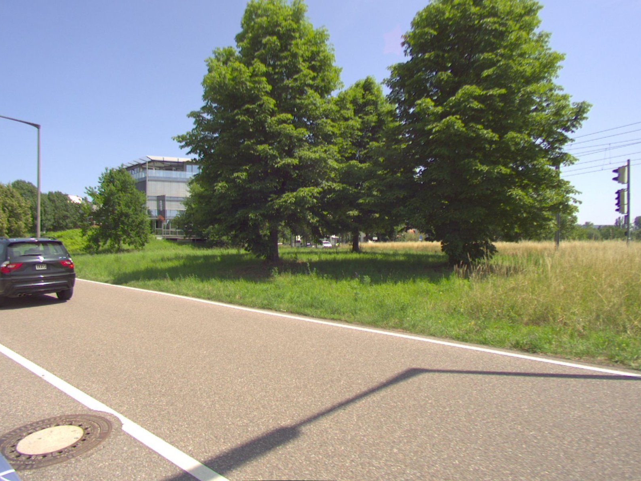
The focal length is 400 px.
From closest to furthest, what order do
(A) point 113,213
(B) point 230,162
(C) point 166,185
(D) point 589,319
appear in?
1. (D) point 589,319
2. (B) point 230,162
3. (A) point 113,213
4. (C) point 166,185

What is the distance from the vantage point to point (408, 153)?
51.5ft

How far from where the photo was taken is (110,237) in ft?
141

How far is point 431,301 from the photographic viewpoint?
9683 millimetres

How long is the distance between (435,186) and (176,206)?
62.1 metres

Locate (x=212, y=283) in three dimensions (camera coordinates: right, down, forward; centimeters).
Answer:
(-357, 140, 1301)

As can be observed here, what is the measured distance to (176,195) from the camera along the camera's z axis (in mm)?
68798

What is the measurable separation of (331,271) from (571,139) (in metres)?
8.63

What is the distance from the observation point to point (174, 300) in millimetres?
10431

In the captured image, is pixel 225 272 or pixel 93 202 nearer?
pixel 225 272

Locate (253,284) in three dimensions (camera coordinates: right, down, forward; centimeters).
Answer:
(-213, 137, 1261)

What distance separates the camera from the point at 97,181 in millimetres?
44299

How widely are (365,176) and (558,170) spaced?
594 cm

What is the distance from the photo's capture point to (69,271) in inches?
332

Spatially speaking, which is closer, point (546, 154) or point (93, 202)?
point (546, 154)

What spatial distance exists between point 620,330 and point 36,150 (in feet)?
94.5

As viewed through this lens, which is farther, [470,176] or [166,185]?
[166,185]

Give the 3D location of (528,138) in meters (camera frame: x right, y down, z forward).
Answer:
(6.15, -2.95, 12.38)

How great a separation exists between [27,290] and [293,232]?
1143 centimetres

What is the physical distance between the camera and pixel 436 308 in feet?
28.1

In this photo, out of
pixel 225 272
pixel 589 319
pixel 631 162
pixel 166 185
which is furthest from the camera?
pixel 166 185

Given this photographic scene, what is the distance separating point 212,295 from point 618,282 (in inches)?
362

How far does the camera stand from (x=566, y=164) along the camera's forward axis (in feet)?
44.5
